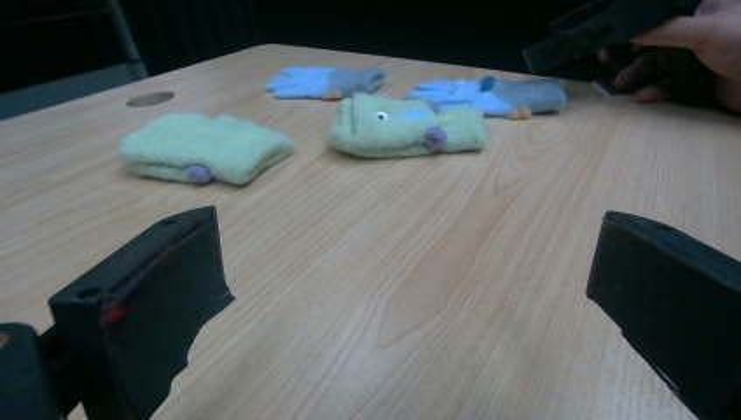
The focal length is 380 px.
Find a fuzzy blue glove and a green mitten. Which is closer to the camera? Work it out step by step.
Fuzzy blue glove: at (512, 100), depth ≈ 32.4 cm
Green mitten: at (189, 147), depth ≈ 26.2 cm
Depths: 26.2 < 32.4
Closer: green mitten
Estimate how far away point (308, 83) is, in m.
0.403
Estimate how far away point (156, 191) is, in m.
0.255
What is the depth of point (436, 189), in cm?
24.0
